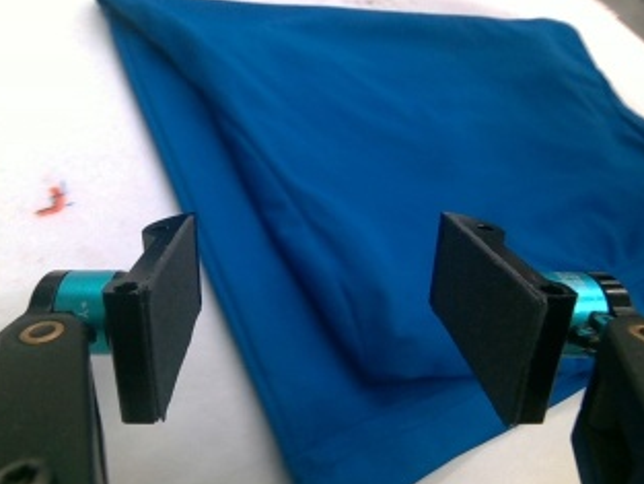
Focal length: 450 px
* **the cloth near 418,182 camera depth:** 19.9cm.
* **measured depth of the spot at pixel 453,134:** 23.2cm.
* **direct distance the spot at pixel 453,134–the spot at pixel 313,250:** 12.0cm.
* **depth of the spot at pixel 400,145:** 20.8cm.
